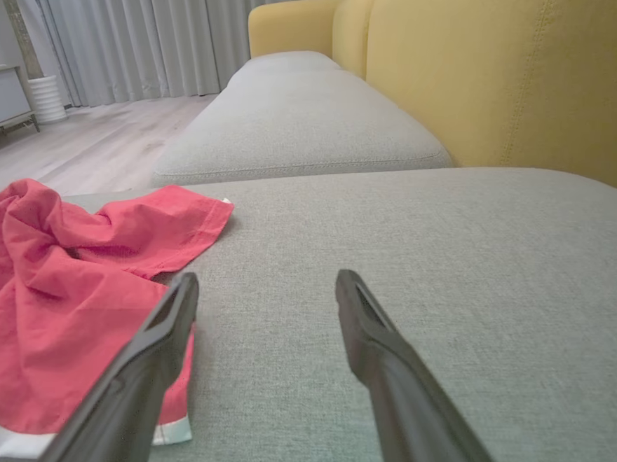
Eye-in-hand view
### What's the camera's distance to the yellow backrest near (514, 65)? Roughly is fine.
About 53 cm.

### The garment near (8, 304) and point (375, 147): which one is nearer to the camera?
The garment near (8, 304).

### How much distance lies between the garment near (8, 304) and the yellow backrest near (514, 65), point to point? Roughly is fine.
About 65 cm.

